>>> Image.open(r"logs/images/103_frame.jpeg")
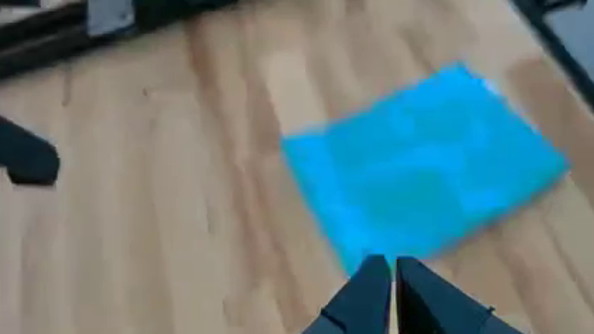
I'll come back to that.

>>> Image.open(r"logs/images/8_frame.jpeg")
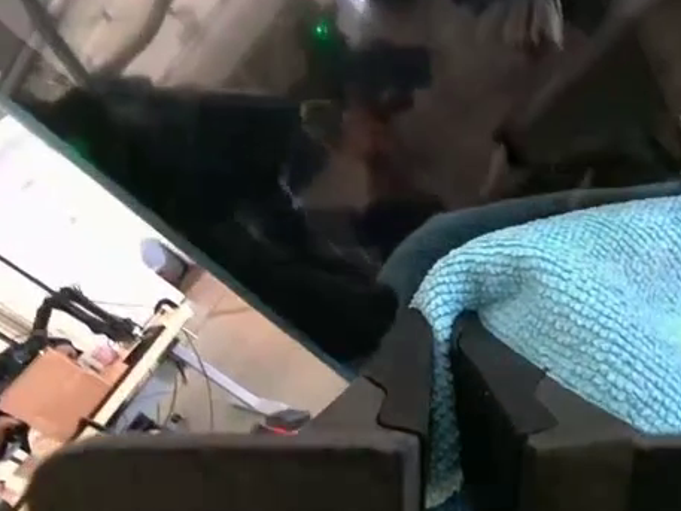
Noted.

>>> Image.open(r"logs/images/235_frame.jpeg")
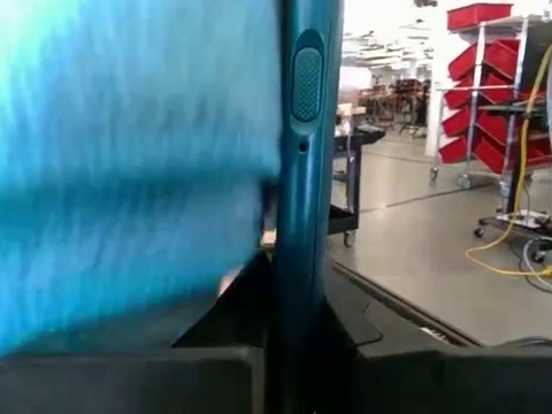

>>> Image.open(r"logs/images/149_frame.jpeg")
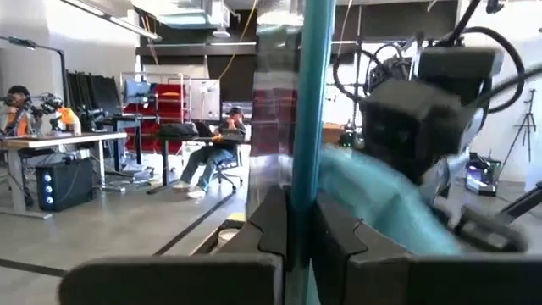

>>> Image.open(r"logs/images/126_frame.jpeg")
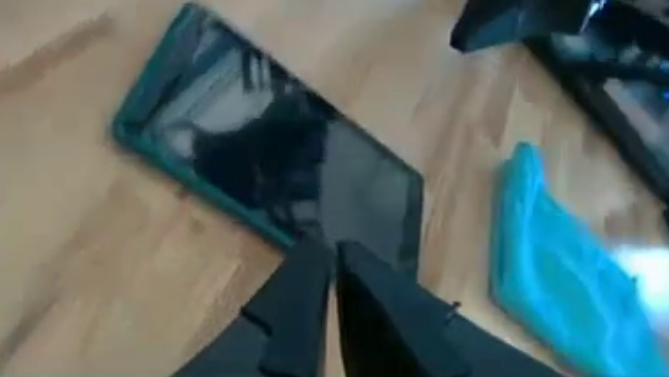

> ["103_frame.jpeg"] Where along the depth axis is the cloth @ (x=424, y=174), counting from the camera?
About 15.3 inches.
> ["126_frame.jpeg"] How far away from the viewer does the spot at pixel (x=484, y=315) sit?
I'd say 14.2 inches.
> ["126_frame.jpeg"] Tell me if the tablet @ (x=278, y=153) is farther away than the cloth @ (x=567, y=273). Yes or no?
no
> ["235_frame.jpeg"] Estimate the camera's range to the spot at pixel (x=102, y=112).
Looks like 2.8 inches.
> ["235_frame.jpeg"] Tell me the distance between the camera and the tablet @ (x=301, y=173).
Around 3.0 inches.
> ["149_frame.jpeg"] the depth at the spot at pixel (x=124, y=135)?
The spot at pixel (x=124, y=135) sits about 140.6 inches away.
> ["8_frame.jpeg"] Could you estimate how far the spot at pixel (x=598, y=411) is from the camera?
The depth is 2.4 inches.
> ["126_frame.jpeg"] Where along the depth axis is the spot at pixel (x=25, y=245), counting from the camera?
It's about 7.6 inches away.
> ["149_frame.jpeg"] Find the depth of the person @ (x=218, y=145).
Around 141.4 inches.
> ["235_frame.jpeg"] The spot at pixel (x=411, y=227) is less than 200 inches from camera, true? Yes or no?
yes
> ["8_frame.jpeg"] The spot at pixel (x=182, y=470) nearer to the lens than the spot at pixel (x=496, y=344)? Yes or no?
yes
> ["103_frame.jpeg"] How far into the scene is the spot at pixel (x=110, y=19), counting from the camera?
Its depth is about 22.4 inches.
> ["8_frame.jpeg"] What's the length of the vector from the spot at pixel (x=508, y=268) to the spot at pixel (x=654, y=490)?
Just about 2.5 inches.
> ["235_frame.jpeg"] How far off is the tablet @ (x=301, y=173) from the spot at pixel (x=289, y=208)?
It's about 0.3 inches.
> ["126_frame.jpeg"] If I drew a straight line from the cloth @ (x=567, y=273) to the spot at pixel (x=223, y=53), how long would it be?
About 11.8 inches, straight-line.
